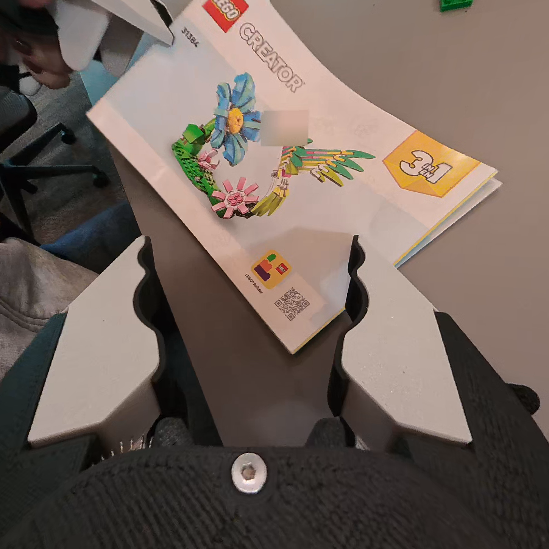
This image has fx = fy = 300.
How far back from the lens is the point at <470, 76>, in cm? 17 cm
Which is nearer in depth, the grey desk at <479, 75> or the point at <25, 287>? the grey desk at <479, 75>
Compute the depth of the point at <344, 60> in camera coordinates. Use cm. 20 cm
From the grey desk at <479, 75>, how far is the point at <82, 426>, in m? 0.23 m
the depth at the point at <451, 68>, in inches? 7 in
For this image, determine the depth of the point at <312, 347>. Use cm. 15 cm
